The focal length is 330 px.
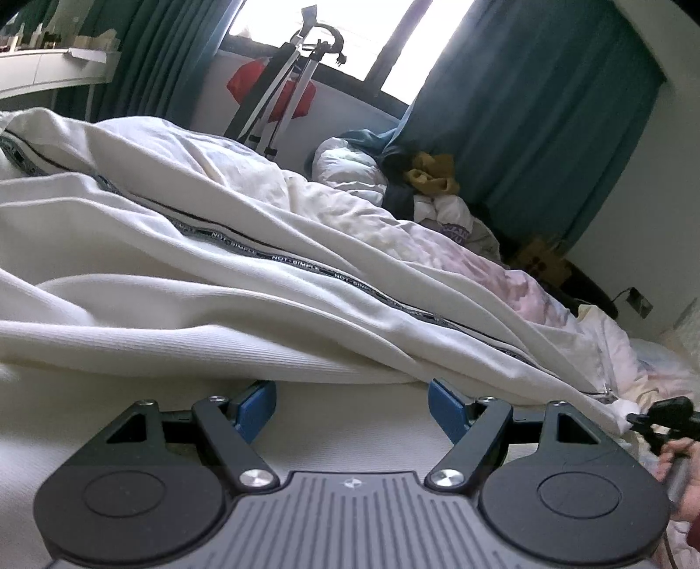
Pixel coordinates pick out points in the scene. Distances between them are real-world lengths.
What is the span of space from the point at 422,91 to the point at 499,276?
1.043 meters

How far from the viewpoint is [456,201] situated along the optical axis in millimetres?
1148

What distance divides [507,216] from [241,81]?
153.9 cm

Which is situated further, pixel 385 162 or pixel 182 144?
pixel 385 162

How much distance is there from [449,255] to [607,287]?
1645 millimetres

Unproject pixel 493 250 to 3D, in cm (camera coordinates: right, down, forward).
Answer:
(57.5, -23.1, 125.2)

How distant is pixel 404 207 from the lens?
110.9cm

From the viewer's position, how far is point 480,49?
1111 millimetres

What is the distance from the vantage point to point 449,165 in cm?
126.2

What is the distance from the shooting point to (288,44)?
0.628m

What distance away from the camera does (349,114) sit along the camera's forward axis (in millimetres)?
1381

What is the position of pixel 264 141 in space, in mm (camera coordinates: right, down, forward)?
(-383, -706, 1238)

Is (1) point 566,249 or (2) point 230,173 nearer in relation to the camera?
(2) point 230,173

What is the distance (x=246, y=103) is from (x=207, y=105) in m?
0.863

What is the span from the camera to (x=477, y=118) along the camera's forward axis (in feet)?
4.457

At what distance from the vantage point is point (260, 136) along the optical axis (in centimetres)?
122.1

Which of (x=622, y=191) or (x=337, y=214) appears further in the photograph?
(x=622, y=191)

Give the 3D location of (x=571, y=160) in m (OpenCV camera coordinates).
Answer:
(1.293, -0.866, 1.484)

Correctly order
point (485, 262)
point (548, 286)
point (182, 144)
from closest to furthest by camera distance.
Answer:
point (182, 144)
point (485, 262)
point (548, 286)

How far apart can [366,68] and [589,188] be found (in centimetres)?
155.2

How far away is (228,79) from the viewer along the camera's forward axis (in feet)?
3.958

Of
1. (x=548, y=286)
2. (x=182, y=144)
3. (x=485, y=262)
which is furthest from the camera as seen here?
(x=548, y=286)

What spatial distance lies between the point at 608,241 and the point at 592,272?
0.794 ft
